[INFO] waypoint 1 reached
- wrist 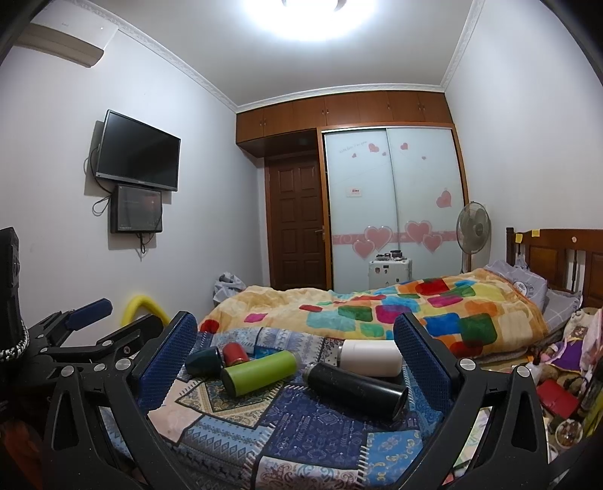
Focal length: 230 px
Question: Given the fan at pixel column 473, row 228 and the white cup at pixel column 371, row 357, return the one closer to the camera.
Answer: the white cup

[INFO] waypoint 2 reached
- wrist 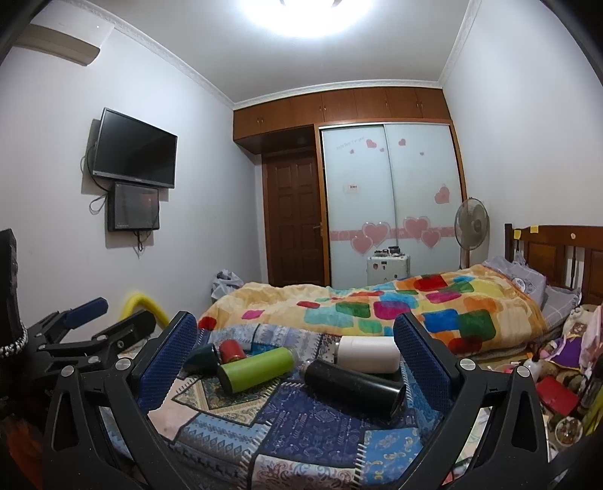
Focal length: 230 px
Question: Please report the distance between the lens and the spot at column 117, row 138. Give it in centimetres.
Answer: ~99.8 centimeters

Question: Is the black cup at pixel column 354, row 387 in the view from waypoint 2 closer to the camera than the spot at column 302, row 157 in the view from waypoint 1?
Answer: yep

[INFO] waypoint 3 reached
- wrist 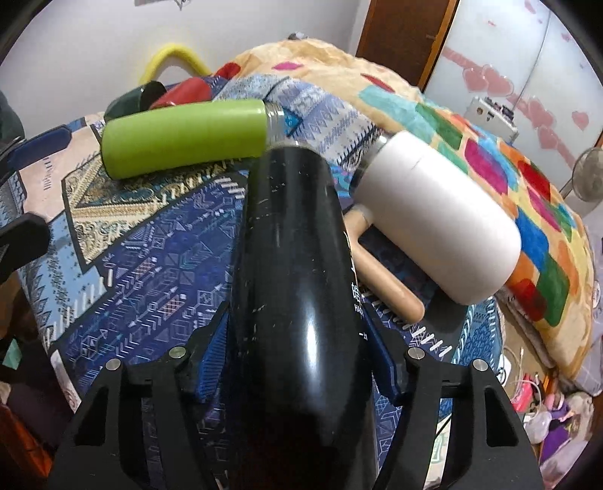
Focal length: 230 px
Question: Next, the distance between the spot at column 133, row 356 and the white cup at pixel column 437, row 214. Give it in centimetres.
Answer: ~21.5 centimeters

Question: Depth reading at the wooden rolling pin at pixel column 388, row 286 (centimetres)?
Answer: ~15.1 centimeters

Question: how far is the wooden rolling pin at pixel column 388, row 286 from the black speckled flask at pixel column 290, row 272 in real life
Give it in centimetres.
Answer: ~8.8 centimeters

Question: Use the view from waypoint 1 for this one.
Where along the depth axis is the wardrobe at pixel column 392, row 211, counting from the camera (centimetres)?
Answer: ~218.3 centimeters

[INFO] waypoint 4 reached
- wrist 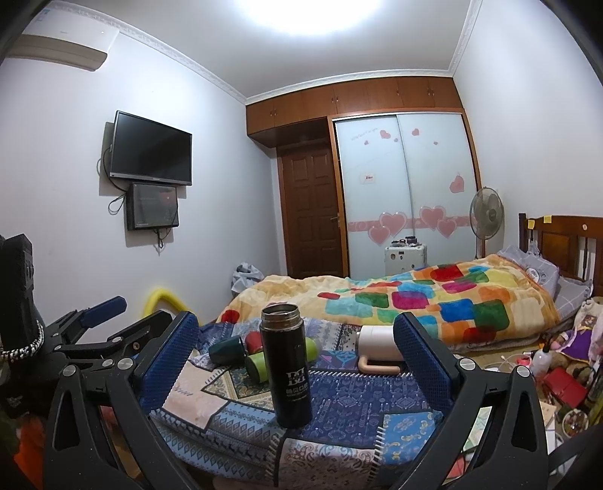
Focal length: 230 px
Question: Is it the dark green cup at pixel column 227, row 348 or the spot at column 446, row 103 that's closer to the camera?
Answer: the dark green cup at pixel column 227, row 348

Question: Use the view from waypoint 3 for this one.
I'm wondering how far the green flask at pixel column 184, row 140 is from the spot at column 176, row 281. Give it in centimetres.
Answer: ~12.5 centimeters

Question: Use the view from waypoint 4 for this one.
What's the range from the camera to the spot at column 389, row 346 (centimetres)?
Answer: ~44.7 centimeters

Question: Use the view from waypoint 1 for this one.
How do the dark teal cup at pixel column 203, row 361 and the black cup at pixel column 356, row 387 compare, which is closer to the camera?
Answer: the black cup

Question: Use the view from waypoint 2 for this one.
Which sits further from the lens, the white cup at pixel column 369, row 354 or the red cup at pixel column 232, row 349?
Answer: the red cup

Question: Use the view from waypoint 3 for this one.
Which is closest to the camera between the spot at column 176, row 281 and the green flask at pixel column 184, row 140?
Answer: the spot at column 176, row 281

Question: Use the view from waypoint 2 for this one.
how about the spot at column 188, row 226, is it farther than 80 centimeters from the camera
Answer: yep

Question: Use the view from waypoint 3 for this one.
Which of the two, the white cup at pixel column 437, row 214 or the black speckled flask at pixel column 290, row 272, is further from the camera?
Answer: the white cup

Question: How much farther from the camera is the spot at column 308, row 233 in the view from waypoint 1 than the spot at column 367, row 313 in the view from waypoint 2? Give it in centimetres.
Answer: 215.6 centimeters

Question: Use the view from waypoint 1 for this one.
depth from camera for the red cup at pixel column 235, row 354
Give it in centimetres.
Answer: ~50.5 centimeters

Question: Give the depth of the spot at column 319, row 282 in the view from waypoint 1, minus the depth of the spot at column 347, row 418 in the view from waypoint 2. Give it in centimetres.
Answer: 271.5 centimeters

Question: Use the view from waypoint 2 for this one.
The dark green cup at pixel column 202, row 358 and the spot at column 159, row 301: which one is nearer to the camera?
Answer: the dark green cup at pixel column 202, row 358

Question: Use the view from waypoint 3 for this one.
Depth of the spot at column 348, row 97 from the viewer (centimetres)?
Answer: ~38.8 centimeters

